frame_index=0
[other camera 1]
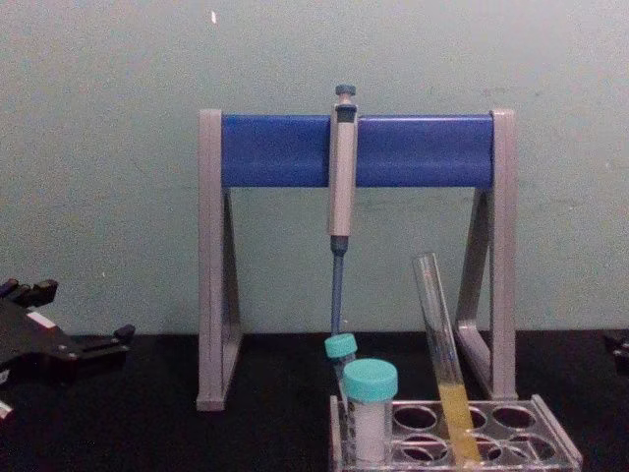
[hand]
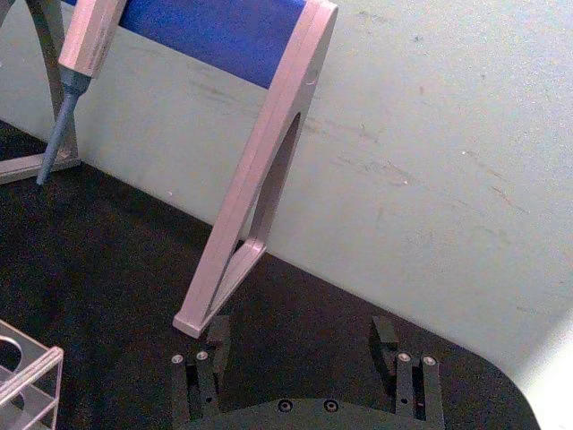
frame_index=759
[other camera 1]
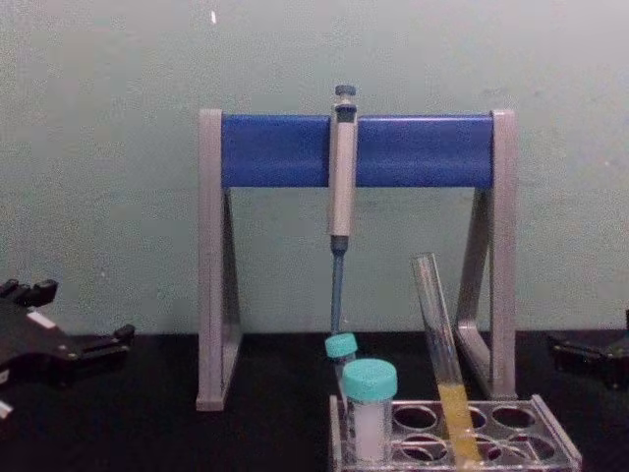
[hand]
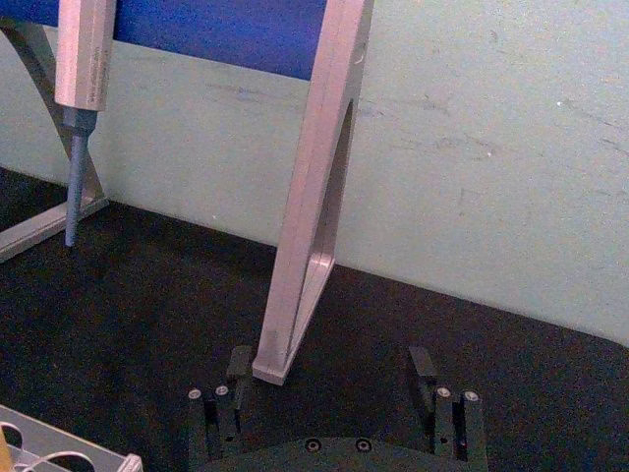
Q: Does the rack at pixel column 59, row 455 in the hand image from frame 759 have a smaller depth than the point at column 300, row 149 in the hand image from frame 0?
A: Yep.
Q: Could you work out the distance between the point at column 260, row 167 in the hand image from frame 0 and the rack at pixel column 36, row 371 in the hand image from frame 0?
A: 18.1 cm.
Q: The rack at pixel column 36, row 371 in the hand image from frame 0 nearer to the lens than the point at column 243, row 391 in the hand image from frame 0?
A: Yep.
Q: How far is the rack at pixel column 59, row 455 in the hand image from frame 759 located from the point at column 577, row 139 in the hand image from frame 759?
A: 40.5 cm.
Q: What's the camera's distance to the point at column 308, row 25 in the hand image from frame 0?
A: 24.8 cm.
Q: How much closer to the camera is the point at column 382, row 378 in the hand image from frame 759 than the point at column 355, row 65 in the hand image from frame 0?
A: 5.0 cm.
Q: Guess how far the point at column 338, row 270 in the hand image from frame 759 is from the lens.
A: 41.6 cm.
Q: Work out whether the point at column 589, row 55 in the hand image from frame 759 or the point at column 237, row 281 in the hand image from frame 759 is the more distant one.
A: The point at column 237, row 281 in the hand image from frame 759.
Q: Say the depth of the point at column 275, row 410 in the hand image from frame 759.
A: 27.0 cm.
